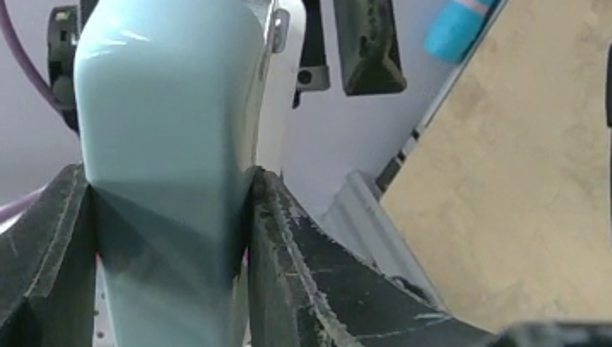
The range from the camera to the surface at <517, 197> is 67 centimeters.
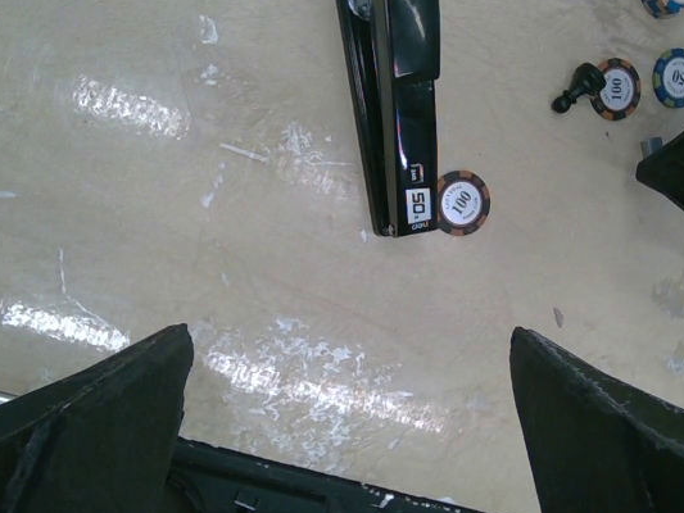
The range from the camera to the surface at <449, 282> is 34 centimeters.
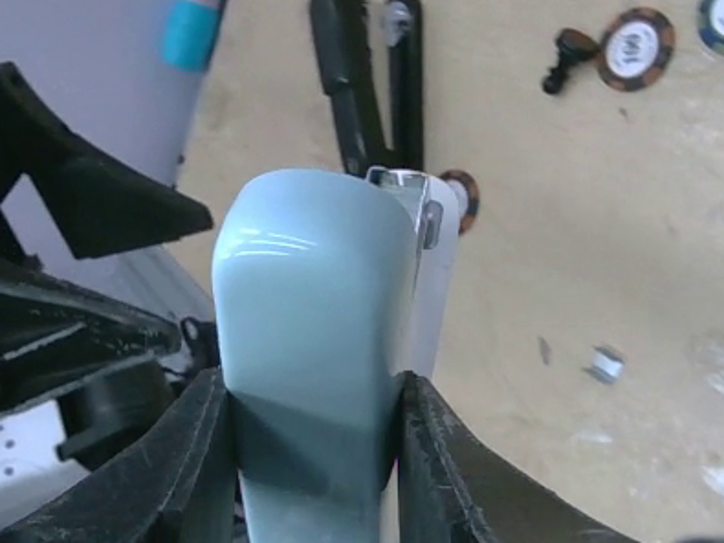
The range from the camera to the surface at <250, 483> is 14 centimeters.
